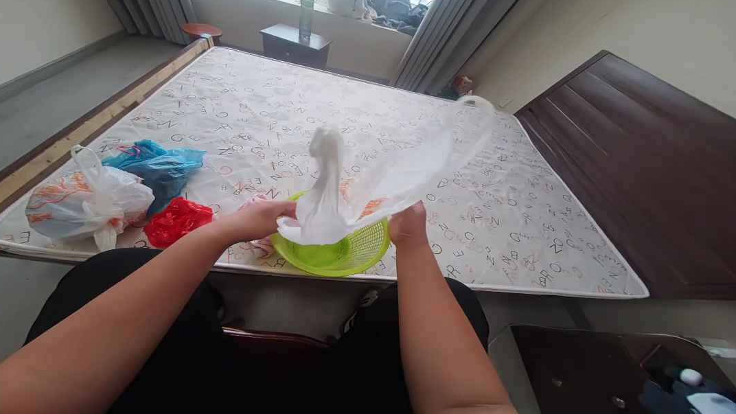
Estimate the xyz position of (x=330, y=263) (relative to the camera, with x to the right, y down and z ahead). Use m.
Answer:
(-0.110, 0.212, 0.607)

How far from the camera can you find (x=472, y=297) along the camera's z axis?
45.4cm

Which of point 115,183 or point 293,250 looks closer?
point 115,183

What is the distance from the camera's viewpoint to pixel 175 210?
1.602 feet

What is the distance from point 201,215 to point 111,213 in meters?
0.165

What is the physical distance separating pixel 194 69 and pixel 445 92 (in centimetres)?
203.6

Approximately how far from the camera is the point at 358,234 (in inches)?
25.90

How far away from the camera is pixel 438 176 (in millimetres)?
1023

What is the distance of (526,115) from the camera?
1.609 m

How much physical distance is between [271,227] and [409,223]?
9.08 inches

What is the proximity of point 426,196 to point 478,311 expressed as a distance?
0.565 metres

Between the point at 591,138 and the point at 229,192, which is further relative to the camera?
the point at 591,138

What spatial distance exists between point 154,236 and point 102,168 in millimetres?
227

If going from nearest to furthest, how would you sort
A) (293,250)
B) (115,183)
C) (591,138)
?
(115,183), (293,250), (591,138)

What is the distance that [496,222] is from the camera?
96.6 cm

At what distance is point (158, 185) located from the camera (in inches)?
19.21

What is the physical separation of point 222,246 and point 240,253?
0.313 metres

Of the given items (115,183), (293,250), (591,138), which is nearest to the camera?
(115,183)

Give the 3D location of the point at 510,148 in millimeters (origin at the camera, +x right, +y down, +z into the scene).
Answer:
(833, -467, 1390)

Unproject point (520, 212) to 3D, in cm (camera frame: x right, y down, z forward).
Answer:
(66.0, 3.2, 105.5)

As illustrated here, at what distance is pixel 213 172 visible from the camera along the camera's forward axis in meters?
0.640

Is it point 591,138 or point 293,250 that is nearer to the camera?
point 293,250

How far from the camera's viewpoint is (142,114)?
0.648m
